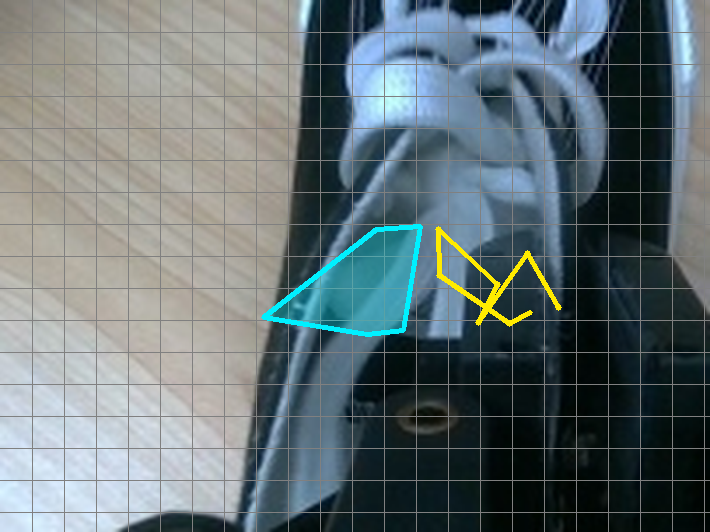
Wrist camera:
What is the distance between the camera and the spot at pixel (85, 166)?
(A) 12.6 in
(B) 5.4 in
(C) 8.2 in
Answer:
C
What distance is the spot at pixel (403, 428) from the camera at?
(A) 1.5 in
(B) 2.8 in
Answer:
B
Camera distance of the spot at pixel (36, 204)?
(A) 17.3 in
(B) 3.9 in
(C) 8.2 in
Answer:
C
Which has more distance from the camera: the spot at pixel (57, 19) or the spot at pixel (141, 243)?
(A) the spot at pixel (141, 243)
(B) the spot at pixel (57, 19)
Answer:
B
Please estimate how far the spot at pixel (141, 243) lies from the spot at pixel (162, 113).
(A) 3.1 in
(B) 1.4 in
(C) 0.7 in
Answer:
B
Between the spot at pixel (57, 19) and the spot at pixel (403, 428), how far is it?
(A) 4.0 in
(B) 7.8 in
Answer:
B
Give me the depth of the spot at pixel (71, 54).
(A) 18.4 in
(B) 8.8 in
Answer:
B
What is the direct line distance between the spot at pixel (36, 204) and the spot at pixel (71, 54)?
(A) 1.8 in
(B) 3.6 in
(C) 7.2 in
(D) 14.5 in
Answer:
A
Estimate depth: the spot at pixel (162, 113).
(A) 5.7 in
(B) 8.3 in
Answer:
B
